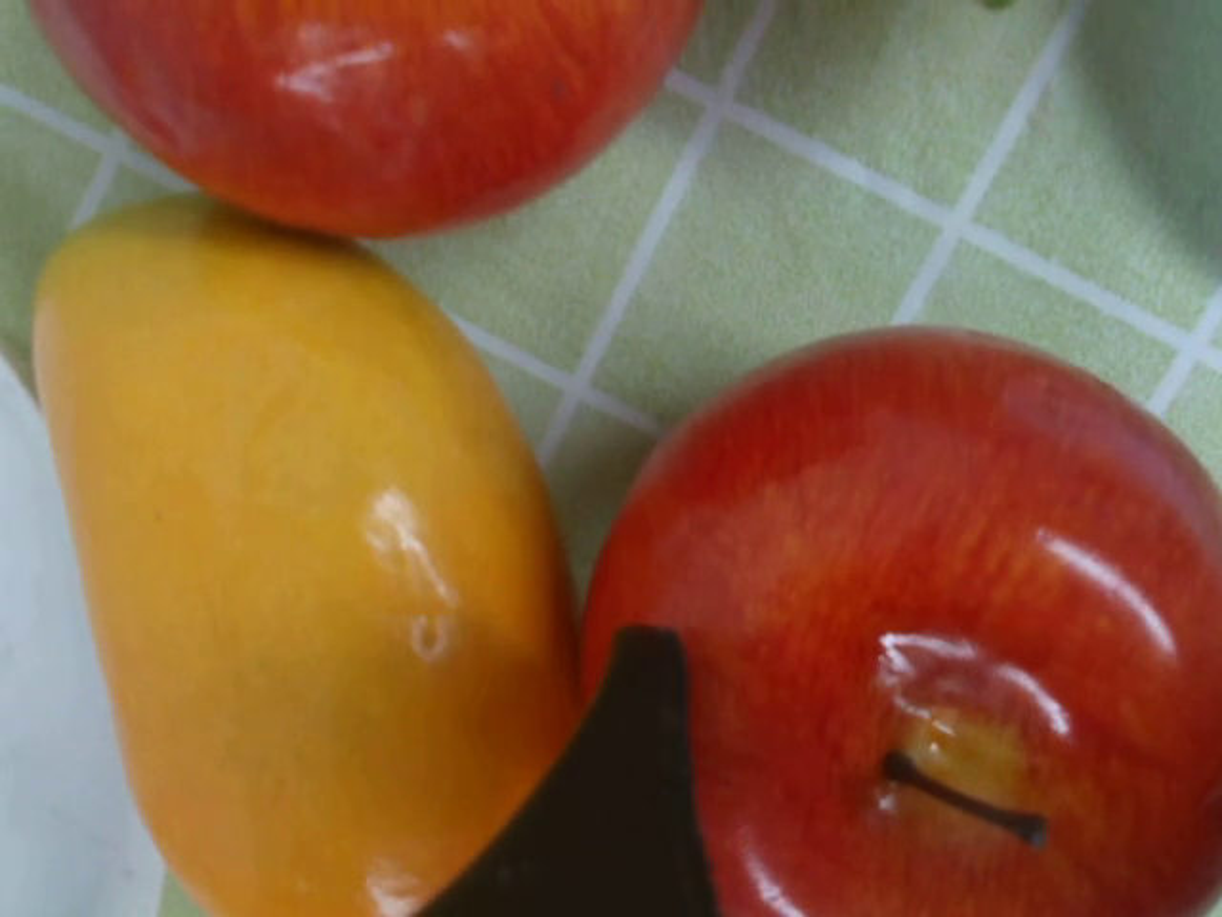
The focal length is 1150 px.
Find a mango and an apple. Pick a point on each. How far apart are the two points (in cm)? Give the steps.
Mango: pixel (289, 572), depth: about 13.4 cm
Apple: pixel (917, 572), depth: about 11.1 cm
Gap across the image: about 6.6 cm
Depth gap = 13.4 - 11.1 = 2.3 cm
Distance = sqrt(gap across the image^2 + depth gap^2) = sqrt(6.6^2 + 2.3^2) = 7.0 cm
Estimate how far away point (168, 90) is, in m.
0.115
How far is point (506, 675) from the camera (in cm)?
13.9
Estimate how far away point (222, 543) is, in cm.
13.4
